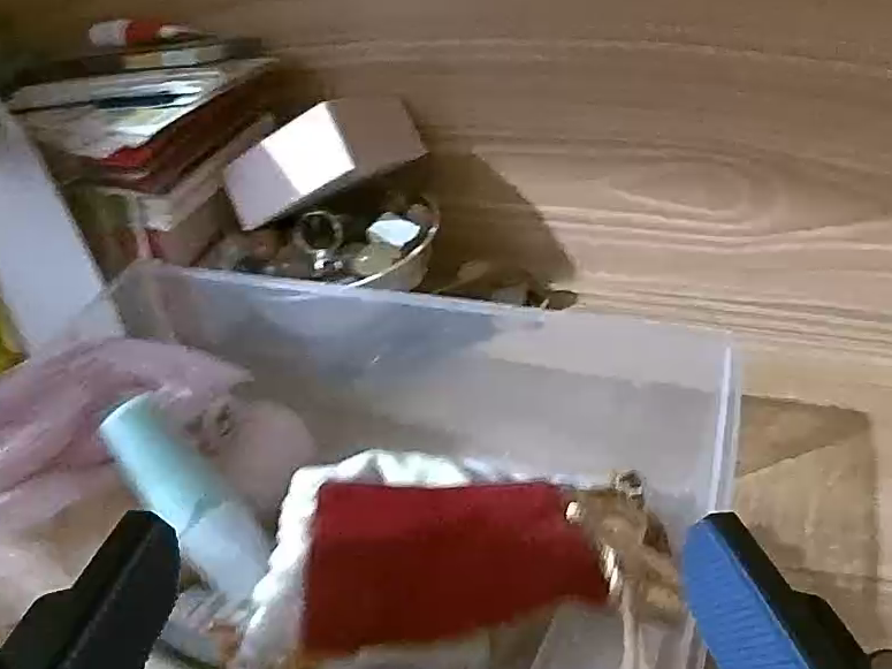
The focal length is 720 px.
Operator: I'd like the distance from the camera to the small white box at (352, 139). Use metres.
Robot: 0.302 m
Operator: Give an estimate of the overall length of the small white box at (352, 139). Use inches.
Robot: 3.8 in
